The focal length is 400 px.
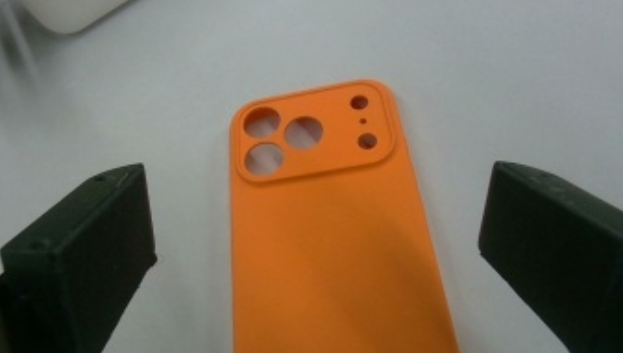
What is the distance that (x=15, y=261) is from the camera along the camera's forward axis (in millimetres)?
59

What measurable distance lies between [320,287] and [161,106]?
5.18 inches

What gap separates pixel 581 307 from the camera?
7.4cm

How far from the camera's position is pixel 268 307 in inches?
5.39

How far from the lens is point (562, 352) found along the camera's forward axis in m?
0.128

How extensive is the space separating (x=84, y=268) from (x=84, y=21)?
9.05 inches

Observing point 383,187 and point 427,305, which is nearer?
point 427,305

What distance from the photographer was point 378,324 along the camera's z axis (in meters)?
0.129

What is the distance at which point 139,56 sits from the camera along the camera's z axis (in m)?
0.230

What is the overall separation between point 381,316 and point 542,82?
4.87 inches

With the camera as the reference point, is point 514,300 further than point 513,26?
No

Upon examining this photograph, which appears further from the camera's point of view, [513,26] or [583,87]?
[513,26]

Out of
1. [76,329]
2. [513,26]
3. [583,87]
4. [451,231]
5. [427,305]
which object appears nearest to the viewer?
[76,329]

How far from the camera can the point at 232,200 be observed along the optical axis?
16.1cm

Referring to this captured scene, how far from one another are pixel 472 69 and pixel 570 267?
5.15 inches

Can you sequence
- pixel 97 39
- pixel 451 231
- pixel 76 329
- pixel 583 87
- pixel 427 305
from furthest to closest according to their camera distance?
pixel 97 39 → pixel 583 87 → pixel 451 231 → pixel 427 305 → pixel 76 329

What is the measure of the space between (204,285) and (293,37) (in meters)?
0.136

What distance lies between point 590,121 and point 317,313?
0.431ft

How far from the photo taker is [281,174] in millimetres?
161

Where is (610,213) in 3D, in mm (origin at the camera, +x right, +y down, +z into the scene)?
(53, 7, 74)

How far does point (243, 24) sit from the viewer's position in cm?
22.8

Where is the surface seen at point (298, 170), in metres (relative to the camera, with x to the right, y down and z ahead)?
(-0.005, -0.002, 0.161)

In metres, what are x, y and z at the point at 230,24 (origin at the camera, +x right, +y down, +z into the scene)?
(-0.047, -0.086, 0.230)
